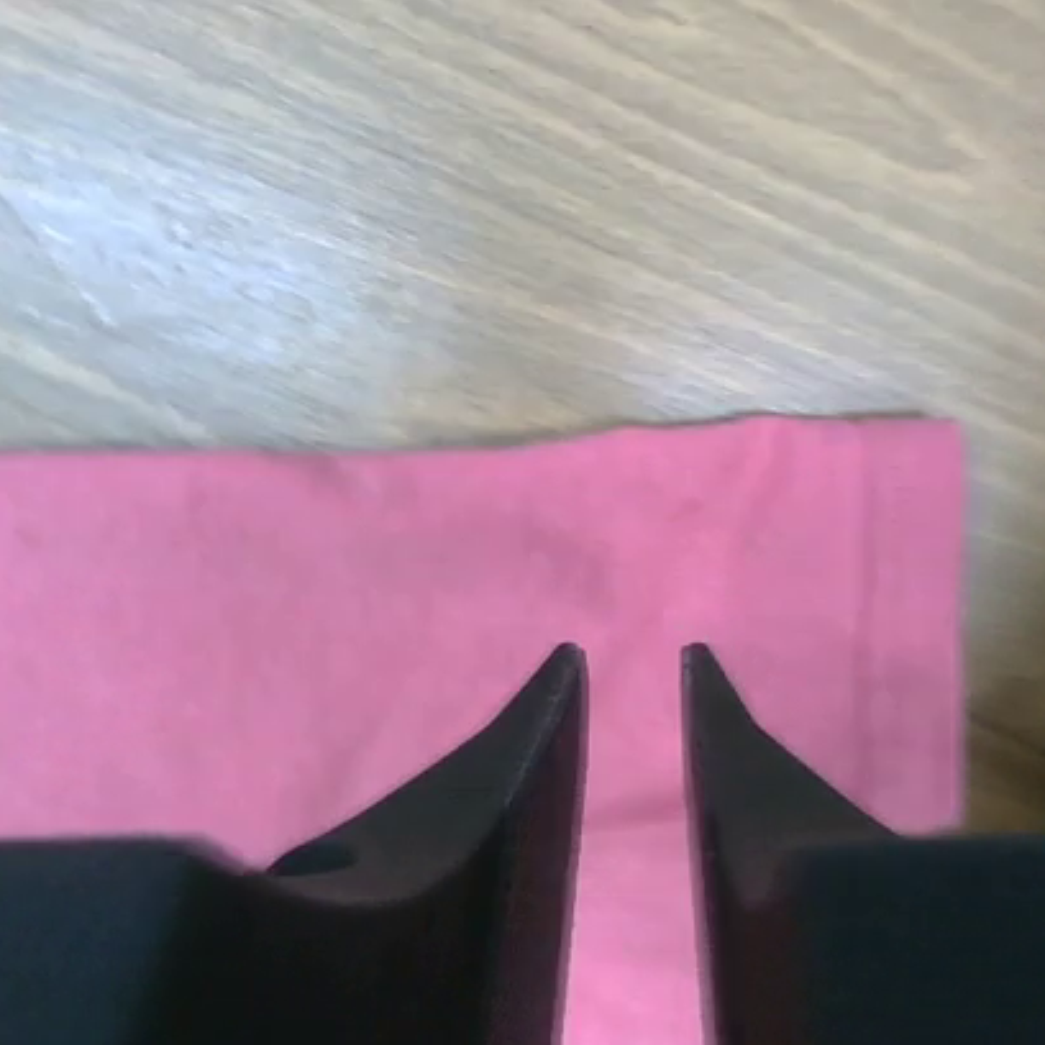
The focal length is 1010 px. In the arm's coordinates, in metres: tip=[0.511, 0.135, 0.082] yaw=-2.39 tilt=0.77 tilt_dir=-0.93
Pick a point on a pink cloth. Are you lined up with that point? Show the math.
Pink cloth: at (221, 649)
Spot straight below the gripper: (610, 596)
Error right in the image ≈ -0.078 m
Error up in the image ≈ -0.008 m
Image right, in the arm's axes = (cos(yaw), sin(yaw)) = (cos(-2.39), sin(-2.39)) = (-0.731, -0.683)
Image up, in the arm's axes = (-sin(yaw), cos(yaw)) = (0.683, -0.731)
Move = error right × image right + error up × image up = -0.078 × (-0.731, -0.683) + (-0.008) × (0.683, -0.731) = (0.052, 0.059) m
New position = tip + move = (0.511, 0.135) + (0.052, 0.059) = (0.563, 0.194) m
Length of the move = √(0.052² + 0.059²) = 0.079 m
Lined up (within 0.02 m)? 0.079 ≥ 0.02, so no
